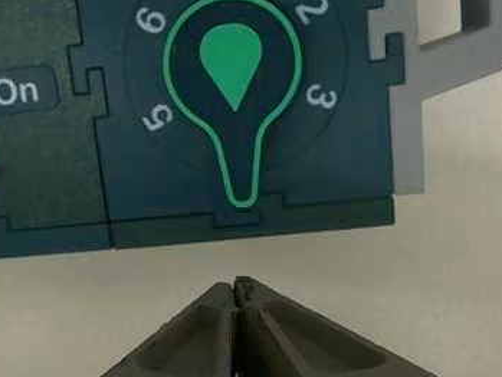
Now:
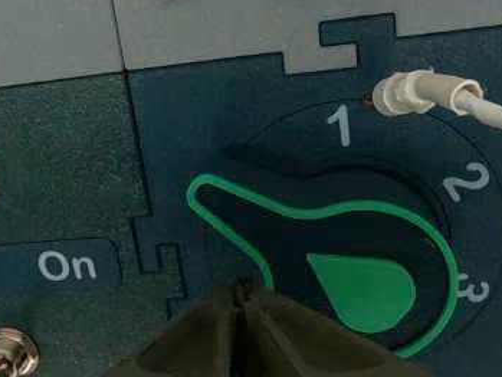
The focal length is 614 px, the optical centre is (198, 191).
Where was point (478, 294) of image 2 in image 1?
[328, 101]
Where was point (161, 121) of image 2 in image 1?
out of view
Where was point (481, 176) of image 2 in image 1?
[322, 3]
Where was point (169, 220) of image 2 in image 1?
[96, 48]
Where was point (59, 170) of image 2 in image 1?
[13, 9]
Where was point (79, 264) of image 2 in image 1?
[25, 89]
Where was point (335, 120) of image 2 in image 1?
out of view
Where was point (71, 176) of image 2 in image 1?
[22, 13]
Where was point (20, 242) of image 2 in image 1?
out of view
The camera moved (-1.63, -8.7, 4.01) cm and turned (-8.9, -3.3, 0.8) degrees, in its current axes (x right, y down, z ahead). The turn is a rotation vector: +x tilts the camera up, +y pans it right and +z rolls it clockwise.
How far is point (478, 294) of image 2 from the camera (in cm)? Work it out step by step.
In image 1: (328, 101)
Lens distortion: small
Corrected for the turn = (328, 101) rotated by (8.9, 3.3, -0.8) degrees = (369, -4)
Shift in y = -4 - 294 = -298 px
Pixels from centre = -4 - 191 = -195 px
Depth = (focal length · move down - pixels from centre · move ahead) / shift = (614 · (-8.7) - (-195) · 4.01) / (-298) = (-5341.8 - (-781.95)) / (-298) = -4559.85 / (-298) = 15.3 cm
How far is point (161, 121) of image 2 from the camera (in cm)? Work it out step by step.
In image 1: out of view, so can't triangulate
Depth by eye ≈ 14.9 cm
